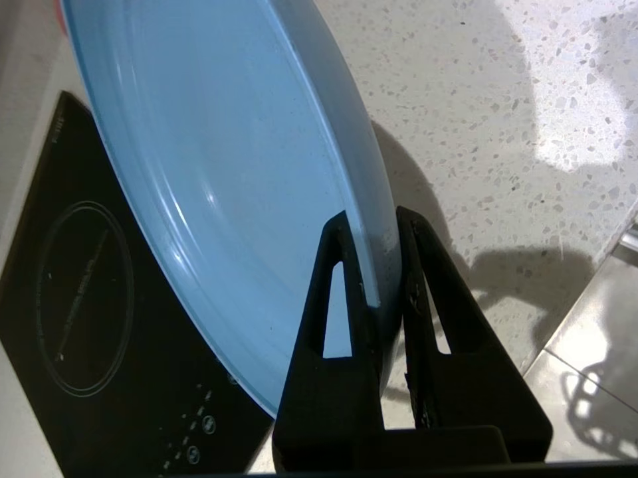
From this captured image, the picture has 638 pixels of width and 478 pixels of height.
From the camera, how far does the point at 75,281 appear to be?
0.451 metres

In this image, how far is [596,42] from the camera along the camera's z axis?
0.619ft

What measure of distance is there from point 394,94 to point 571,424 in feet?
3.343

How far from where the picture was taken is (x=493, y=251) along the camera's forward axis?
0.686ft

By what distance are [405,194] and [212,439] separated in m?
0.220

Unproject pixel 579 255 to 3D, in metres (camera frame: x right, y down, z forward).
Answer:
(0.116, 0.007, 0.186)

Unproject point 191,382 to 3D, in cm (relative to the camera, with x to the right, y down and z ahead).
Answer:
(-9.6, 10.8, 32.9)

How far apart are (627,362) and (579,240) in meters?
0.887

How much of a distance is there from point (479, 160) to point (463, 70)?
0.050 metres

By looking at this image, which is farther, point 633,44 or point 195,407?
point 195,407

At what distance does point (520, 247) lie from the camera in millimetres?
202

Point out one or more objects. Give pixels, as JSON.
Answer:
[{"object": "flat black glass induction hob", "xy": [67, 319]}]

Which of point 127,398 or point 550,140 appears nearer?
point 550,140

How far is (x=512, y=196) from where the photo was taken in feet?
0.675

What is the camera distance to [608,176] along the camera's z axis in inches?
7.17

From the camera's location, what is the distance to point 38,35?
544mm

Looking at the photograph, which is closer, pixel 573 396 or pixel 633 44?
pixel 633 44

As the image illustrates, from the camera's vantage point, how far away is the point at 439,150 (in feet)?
0.753
